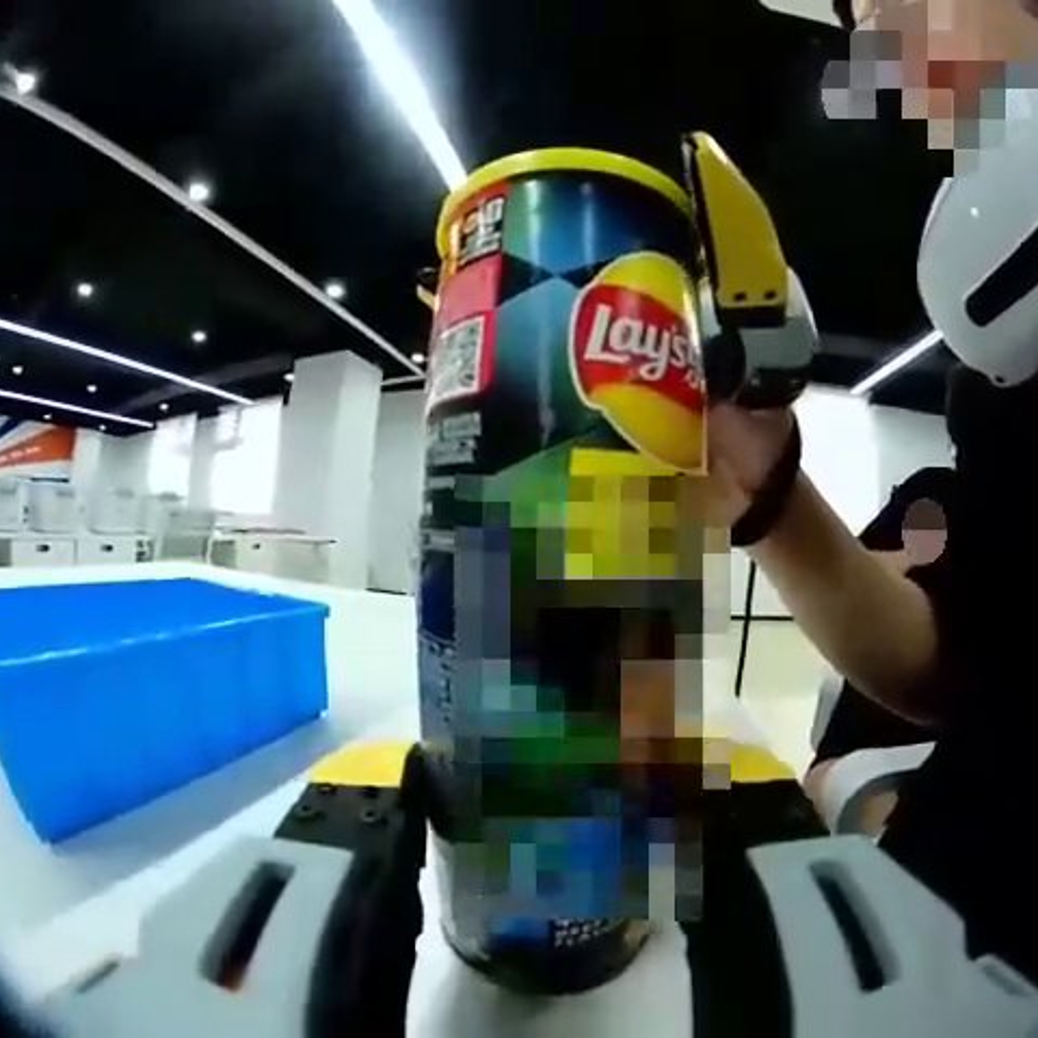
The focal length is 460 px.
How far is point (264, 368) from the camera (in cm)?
419.3
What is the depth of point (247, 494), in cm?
451.7
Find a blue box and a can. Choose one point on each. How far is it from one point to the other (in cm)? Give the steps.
Blue box: pixel (202, 701), depth ~ 16.4 cm
Can: pixel (563, 535), depth ~ 7.4 cm
Offset in the image plane ~ 19.4 cm
Depth offset = 16.4 - 7.4 = 9.0 cm
Distance = sqrt(offset in the image plane**2 + depth offset**2) = sqrt(19.4**2 + 9.0**2) = 21.4 cm
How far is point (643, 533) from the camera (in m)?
0.07
